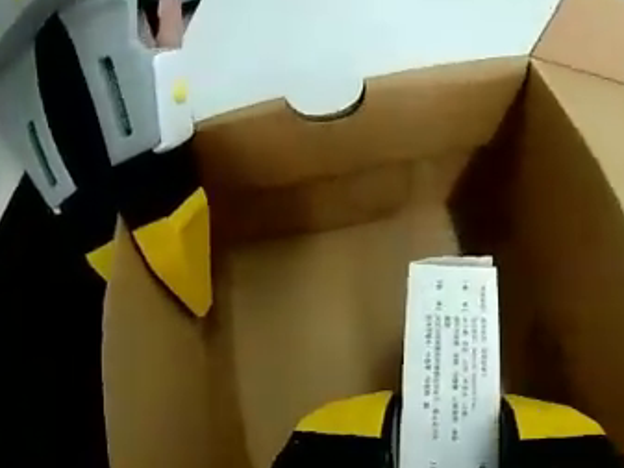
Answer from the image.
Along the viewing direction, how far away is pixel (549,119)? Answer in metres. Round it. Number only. 0.11
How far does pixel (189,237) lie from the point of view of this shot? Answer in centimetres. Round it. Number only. 14
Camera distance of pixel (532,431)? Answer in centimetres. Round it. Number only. 7
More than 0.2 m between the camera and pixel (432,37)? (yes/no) Yes
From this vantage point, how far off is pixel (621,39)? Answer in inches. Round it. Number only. 4
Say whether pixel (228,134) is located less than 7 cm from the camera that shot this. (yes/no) No
